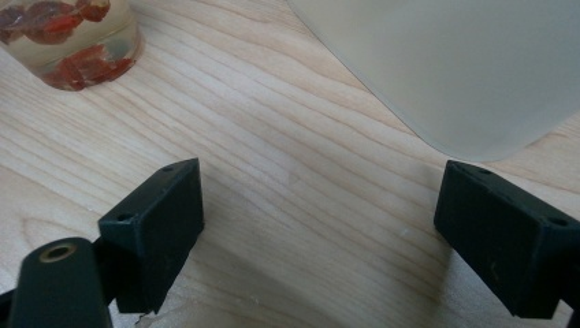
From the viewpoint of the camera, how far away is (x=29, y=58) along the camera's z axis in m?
0.112

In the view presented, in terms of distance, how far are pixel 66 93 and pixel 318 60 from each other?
11.2cm

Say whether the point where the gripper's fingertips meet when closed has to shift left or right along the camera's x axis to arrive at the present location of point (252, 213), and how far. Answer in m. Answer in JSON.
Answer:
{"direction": "left", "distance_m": 0.022}

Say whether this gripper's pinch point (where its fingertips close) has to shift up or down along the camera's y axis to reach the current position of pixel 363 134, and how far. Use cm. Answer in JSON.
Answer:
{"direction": "up", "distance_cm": 1.8}

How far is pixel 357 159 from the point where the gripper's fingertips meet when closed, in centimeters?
1.9

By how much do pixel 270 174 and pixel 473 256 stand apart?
6.8 cm

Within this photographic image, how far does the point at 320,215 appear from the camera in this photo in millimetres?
103

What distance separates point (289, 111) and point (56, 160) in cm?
9.3

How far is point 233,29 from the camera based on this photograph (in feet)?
0.482

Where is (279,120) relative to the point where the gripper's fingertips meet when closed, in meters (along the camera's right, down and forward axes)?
(-0.013, -0.024, 0.009)

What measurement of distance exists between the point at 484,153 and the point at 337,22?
8.7 cm

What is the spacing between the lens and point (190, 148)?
0.116 m

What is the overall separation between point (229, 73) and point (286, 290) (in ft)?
0.309

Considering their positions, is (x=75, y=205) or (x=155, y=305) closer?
(x=155, y=305)

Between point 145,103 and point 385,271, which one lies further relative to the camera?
point 145,103

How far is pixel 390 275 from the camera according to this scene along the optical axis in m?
0.094

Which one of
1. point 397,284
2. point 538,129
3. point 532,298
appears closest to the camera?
point 532,298

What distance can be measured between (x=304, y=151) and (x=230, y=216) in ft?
0.121

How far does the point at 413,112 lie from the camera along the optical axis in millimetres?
122

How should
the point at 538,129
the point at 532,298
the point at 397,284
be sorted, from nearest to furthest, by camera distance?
1. the point at 532,298
2. the point at 397,284
3. the point at 538,129

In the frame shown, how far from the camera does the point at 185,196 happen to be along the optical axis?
0.078m

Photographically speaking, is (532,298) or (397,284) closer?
(532,298)

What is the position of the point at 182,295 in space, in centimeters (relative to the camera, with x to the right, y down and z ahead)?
(-3.3, 4.1, 9.2)

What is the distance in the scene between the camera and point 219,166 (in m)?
0.112

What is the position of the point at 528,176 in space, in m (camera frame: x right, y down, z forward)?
(0.090, 0.005, 0.111)

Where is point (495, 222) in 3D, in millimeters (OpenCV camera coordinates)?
(47, 13, 68)

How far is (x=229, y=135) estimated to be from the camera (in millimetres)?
118
